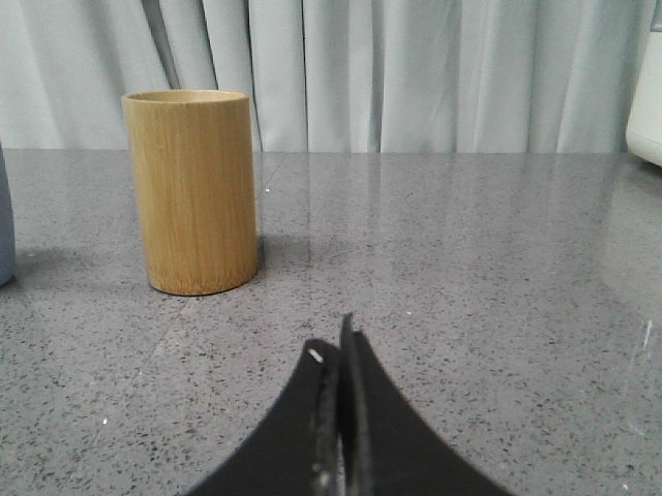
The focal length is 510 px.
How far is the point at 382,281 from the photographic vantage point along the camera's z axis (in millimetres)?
371

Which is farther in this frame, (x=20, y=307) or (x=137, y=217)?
(x=137, y=217)

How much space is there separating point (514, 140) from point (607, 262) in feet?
1.23

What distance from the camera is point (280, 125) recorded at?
0.76 metres

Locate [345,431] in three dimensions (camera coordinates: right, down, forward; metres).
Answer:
(0.003, 0.035, 0.092)

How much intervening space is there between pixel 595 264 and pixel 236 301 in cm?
27.3

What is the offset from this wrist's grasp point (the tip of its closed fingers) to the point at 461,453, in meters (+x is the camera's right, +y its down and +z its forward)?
(0.055, 0.061, 0.104)

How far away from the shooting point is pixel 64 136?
79.5 centimetres

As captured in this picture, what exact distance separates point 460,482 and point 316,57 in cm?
71.1

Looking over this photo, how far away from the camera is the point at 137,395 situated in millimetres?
258

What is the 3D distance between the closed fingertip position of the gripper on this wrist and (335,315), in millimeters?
211

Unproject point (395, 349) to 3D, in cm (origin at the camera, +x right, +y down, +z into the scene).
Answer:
(3.9, 6.5, 29.1)

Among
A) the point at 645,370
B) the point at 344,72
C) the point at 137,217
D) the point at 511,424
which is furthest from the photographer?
the point at 344,72

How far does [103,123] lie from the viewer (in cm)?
78.0

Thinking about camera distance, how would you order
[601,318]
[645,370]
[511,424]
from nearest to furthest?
[511,424]
[645,370]
[601,318]

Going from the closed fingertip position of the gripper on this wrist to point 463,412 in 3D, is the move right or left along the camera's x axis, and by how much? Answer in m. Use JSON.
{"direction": "right", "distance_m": 0.062}

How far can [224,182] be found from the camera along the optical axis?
334 mm

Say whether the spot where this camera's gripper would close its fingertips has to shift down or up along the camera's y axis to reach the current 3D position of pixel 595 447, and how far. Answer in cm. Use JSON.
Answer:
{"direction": "down", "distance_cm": 6.0}

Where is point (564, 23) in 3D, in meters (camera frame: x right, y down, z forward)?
(0.311, -0.280, 0.675)

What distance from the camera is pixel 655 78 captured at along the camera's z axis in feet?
1.96

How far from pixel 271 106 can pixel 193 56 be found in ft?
0.42

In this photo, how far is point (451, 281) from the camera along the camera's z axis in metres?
0.37

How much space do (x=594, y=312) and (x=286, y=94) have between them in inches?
21.22

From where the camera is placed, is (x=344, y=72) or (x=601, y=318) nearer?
(x=601, y=318)

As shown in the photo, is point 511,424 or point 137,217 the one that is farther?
point 137,217

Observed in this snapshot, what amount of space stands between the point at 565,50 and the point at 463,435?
2.048 feet

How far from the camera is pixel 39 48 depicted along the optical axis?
740mm
